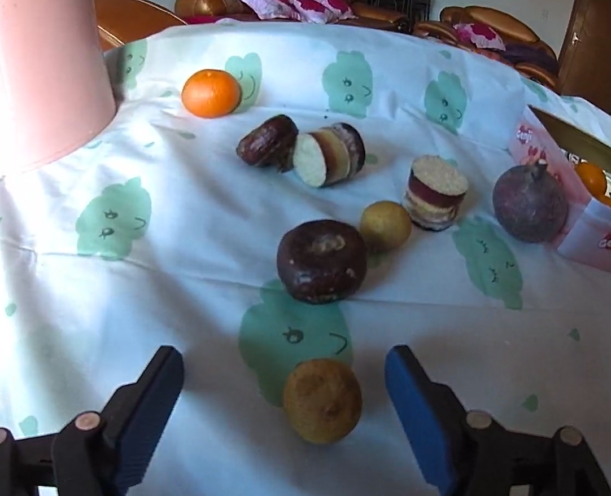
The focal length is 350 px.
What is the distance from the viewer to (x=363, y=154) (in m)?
0.196

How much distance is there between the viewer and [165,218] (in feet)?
0.559

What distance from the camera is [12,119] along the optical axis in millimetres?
173

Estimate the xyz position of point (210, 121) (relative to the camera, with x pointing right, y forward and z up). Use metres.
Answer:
(-0.074, 0.253, 0.101)

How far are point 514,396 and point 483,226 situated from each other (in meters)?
0.110

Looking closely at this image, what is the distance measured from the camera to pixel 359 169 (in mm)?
201

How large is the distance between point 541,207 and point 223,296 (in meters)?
0.180

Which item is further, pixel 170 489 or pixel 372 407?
pixel 372 407

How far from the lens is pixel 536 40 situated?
2.606 meters

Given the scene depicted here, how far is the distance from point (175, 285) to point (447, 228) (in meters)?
0.150

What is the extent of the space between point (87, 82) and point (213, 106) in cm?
10.9

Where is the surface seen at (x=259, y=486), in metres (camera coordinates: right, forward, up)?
(-0.014, 0.093, -0.078)

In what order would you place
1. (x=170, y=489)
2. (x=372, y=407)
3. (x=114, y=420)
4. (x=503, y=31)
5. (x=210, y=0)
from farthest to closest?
(x=503, y=31)
(x=210, y=0)
(x=372, y=407)
(x=170, y=489)
(x=114, y=420)

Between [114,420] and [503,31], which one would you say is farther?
[503,31]

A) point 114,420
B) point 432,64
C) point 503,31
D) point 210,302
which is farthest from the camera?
point 503,31

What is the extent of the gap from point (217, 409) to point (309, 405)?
35mm

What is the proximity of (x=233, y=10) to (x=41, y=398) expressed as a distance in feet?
8.161

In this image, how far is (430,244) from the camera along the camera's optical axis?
179 millimetres

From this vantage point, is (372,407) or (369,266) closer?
(372,407)

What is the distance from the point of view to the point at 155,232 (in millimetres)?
164

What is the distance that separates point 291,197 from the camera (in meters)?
0.192

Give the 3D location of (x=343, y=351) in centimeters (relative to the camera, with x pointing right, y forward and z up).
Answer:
(1.5, 13.2, -4.1)

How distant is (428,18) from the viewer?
3.329 metres
